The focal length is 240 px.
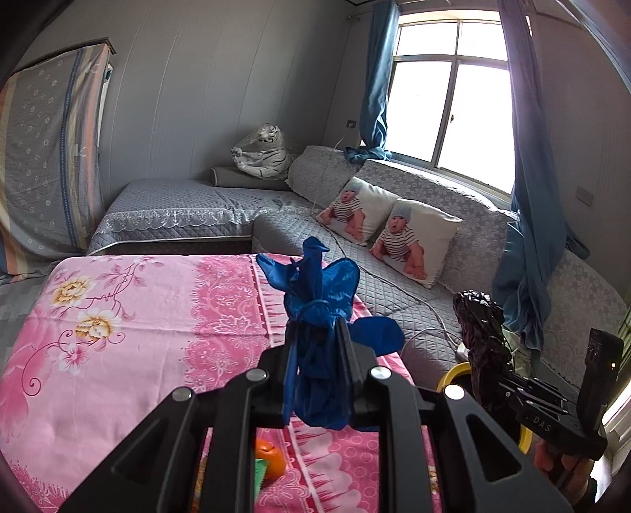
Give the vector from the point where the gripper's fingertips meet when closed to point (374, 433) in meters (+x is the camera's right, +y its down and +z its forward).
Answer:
(0.075, 0.173, 0.119)

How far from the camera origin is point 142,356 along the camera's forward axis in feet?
0.878

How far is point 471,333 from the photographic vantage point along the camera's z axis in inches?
7.80

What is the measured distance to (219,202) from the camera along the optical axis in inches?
54.19

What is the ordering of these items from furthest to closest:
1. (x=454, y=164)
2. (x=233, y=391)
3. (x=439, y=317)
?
(x=454, y=164), (x=439, y=317), (x=233, y=391)

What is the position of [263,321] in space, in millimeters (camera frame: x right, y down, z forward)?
(-90, 90, 403)

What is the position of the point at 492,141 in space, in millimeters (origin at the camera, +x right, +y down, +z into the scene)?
(1253, -902, 1196)

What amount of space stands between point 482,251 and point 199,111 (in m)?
2.328

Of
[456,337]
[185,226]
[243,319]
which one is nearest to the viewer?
[243,319]

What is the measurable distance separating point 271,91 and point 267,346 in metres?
2.386

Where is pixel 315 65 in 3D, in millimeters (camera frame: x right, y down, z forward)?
(-5, -2132, 1885)

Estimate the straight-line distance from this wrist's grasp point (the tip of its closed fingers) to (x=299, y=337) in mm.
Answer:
22

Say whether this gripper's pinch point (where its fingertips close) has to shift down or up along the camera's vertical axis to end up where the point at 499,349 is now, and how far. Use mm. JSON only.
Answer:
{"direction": "down", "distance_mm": 39}

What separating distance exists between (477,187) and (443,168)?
0.336 metres

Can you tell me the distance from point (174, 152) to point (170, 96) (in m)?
0.544

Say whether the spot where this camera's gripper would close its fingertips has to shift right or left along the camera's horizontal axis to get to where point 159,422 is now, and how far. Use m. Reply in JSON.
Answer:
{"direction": "left", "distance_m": 0.044}

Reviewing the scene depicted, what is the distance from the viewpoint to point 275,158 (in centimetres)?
202.3

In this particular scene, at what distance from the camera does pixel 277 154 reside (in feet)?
6.645

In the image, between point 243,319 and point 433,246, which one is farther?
point 433,246

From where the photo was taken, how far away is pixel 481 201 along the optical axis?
102.8 cm

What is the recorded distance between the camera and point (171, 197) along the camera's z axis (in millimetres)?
1327

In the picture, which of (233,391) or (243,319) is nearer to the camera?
(233,391)

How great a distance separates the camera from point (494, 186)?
50.44 inches

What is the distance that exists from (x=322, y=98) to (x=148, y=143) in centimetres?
181.2

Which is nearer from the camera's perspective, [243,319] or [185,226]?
[243,319]

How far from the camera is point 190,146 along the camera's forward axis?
175.4 cm

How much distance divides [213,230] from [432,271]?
1.172 metres
